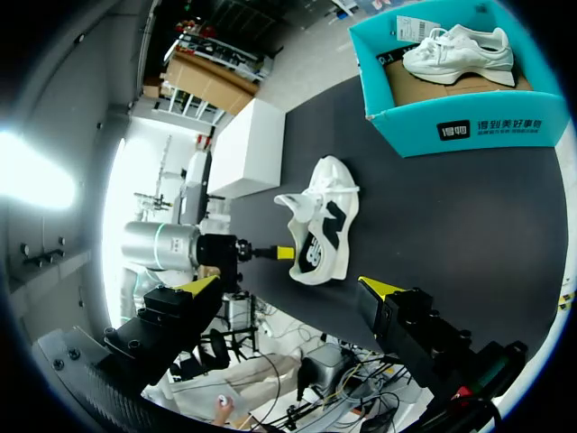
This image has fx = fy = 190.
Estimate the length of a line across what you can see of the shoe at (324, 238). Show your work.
True size ~ 24.0 cm
Endpoints: (312, 174), (333, 278)
Size in pixels = sqrt((333 - 312)**2 + (278 - 174)**2) = 106 px
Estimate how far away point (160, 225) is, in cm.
32.6
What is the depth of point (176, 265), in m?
0.312
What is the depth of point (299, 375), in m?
0.828
